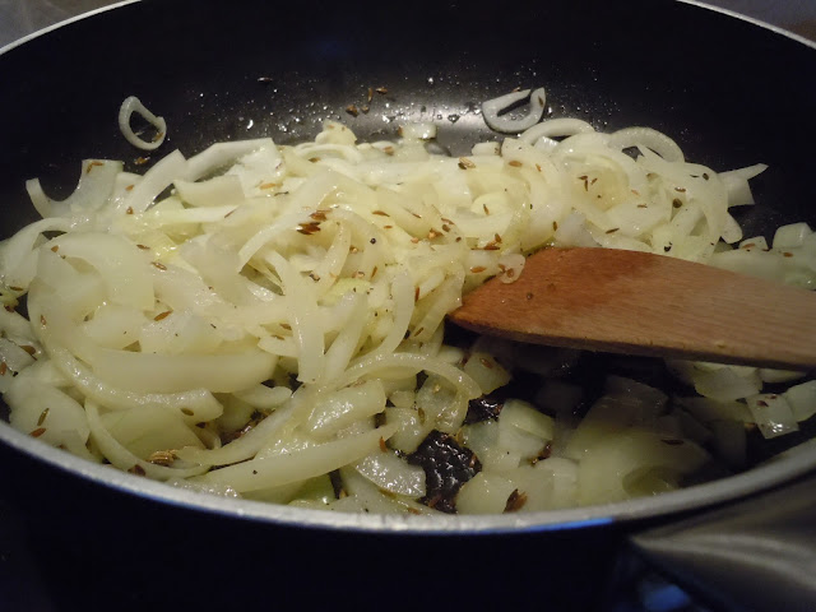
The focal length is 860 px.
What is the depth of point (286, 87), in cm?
36.0
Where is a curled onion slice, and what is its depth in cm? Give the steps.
Location: (147, 116)
Opposite edges: (123, 102), (160, 145)
Span in the image = sqrt((160 - 123)**2 + (145 - 102)**2) = 57 px
True span ~ 2.2 cm
Distance from the camera = focal length * true span / span in the image = 860 * 2.2 / 57 = 33.2 cm
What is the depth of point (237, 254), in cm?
27.6
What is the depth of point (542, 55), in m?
0.356
